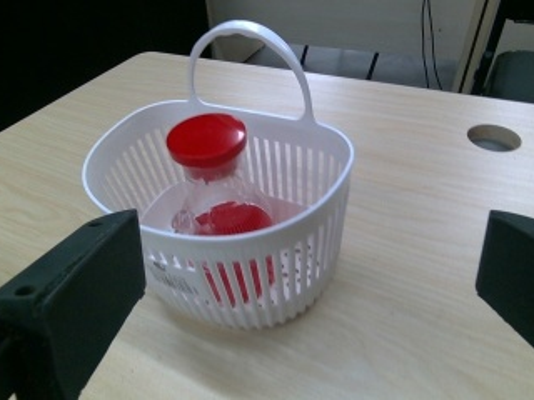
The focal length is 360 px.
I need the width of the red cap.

About 4.2 centimeters, judging by the image.

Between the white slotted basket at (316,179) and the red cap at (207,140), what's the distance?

About 8.9 centimeters.

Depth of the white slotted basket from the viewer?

It's about 25.0 centimeters away.

